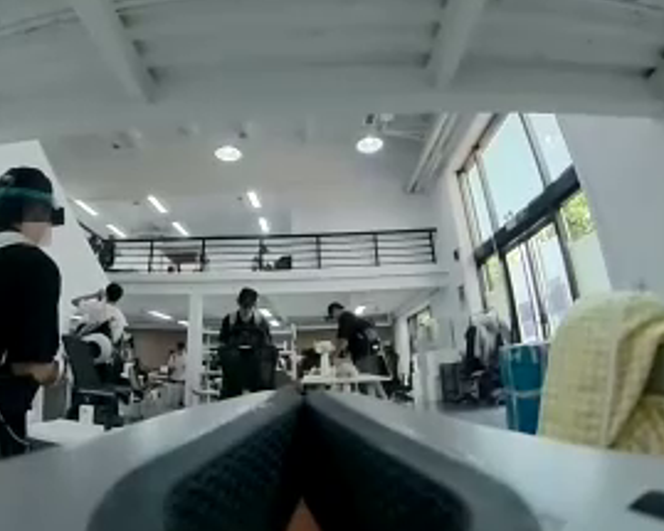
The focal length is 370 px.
Which one's further back, the surface at [522, 179] or the surface at [58, 97]? Reply in plain English.
Answer: I think the surface at [522, 179].
What's the camera depth reading for the surface at [507, 161]? Reply in plain English.
Answer: Approximately 5.49 m.
I need to know: is the surface at [507, 391] over 1.6 m from the camera? (Y/N)
Answer: Y
The surface at [593, 265] is how far from the camera? Reply in plain English.
Answer: The surface at [593, 265] sits about 3.95 m away.
From where this photo was taken, how far away is the surface at [534, 416]? Reply in plain English.
Answer: It's 3.22 m away.
